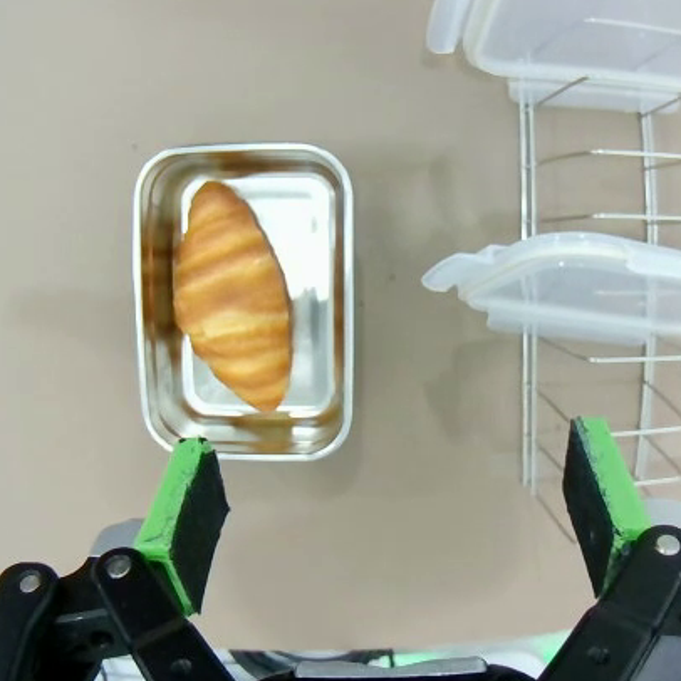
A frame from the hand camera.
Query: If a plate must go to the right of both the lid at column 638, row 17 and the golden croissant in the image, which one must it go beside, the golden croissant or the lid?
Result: The lid.
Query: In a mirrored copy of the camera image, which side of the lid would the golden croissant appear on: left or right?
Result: Right.
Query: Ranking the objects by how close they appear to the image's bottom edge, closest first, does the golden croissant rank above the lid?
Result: Yes.
